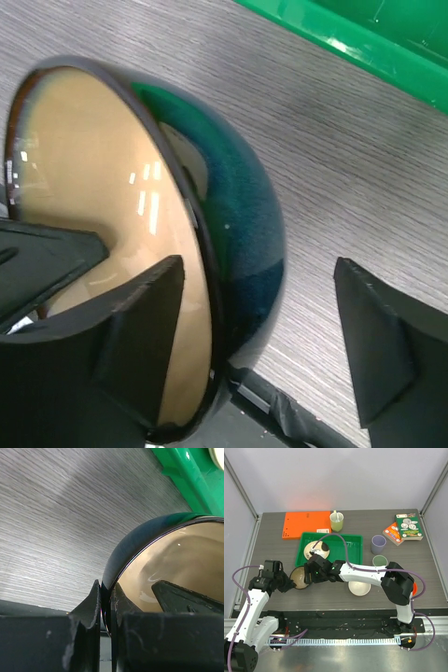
<question>Verify: TCP axis passes within 3.2cm of the brown bowl at <86, 177>. Answer yes or no.</question>
<answer>no</answer>
<question>How far does the hand need to go straight ahead to be even with the green plastic bin at <412, 56>? Reply in plain English.</question>
<answer>Counting only the direction the gripper points, the green plastic bin at <412, 56> is ahead of the jaw tips by 3.6cm.</answer>
<question>Along the approach axis only, how far from the fingertips to the brown bowl at <86, 177>? Reply in plain English.</question>
<answer>In the pointing direction, the distance still to close between the jaws and the brown bowl at <86, 177> is 2.8cm.</answer>
